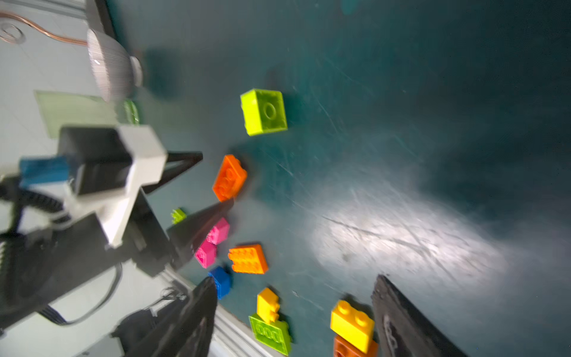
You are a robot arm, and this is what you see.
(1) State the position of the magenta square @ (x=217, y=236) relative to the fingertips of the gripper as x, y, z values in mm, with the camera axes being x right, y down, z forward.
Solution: (-108, 33, 194)
